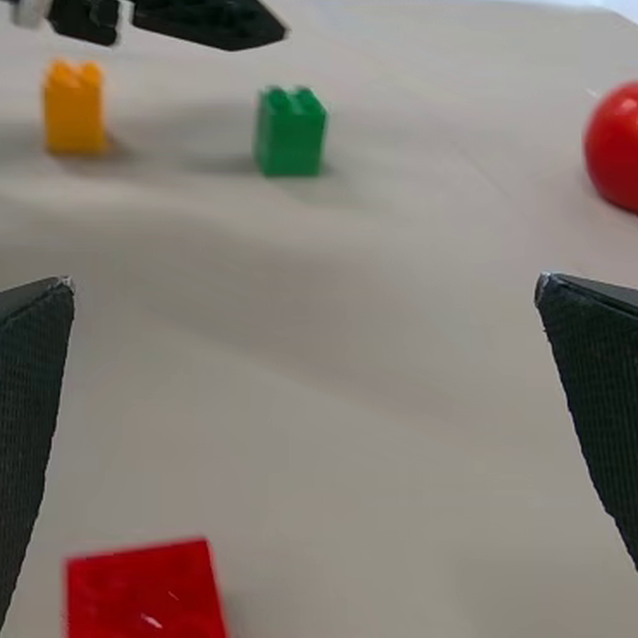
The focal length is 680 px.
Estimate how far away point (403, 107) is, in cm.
46.2
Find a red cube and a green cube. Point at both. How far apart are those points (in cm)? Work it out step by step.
Red cube: pixel (143, 592), depth ≈ 14.3 cm
Green cube: pixel (291, 131), depth ≈ 35.3 cm
Offset in the image plane ≈ 13.5 cm
Depth offset = 35.3 − 14.3 = 21.0 cm
Straight-line distance = √(offset in the image plane² + depth offset²) = √(13.5² + 21.0²) = 25.0 cm
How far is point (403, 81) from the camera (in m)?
0.507
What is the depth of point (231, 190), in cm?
34.7
